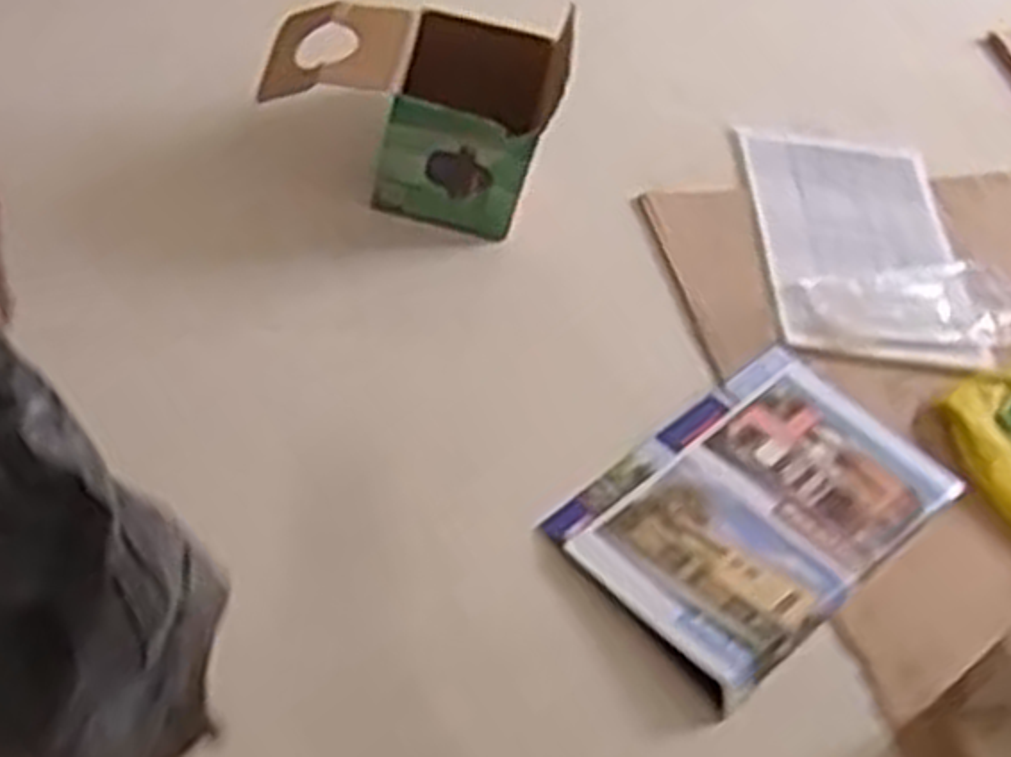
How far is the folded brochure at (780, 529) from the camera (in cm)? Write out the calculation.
Opposite edges: (636, 619), (862, 407)
Actual size ≈ 26.0 cm
Apparent size = √((862 − 636)² + (619 − 407)²) = 310 px
Focal length ≈ 1340 px
Distance from the camera = focal length × actual size ÷ apparent size = 1340 × 26.0 ÷ 310 = 112.4 cm
